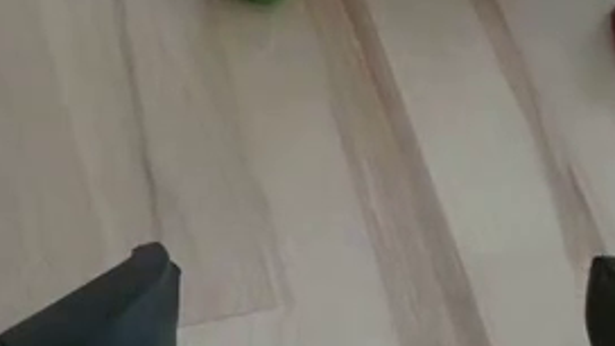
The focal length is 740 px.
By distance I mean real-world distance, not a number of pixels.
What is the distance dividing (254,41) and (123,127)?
0.04 meters

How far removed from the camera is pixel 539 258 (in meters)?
0.19

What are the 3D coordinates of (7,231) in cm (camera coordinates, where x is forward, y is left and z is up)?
(15.5, 6.3, -1.2)

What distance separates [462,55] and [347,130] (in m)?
0.05

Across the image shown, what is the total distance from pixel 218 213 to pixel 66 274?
3.6 cm

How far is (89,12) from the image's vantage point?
7.28 inches

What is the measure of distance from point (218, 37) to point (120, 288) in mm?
116

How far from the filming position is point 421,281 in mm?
180

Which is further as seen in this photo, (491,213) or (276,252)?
(491,213)

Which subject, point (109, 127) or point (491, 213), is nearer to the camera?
point (109, 127)

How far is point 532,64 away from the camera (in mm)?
226

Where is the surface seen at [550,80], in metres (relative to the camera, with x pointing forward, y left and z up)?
(0.225, -0.075, 0.029)

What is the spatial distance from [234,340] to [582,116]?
0.13 metres

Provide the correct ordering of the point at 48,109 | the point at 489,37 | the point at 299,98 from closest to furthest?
1. the point at 48,109
2. the point at 299,98
3. the point at 489,37

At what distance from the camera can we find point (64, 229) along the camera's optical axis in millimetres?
159

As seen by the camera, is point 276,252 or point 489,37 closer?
point 276,252

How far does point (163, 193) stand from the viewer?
0.17 metres

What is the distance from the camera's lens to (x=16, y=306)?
149mm

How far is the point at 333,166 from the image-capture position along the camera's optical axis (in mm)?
187

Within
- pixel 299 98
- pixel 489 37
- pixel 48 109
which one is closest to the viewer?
pixel 48 109

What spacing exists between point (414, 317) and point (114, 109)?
8.7 centimetres

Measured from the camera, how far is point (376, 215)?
0.18 metres

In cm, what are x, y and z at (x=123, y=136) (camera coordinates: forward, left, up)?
(17.3, 4.3, 0.9)
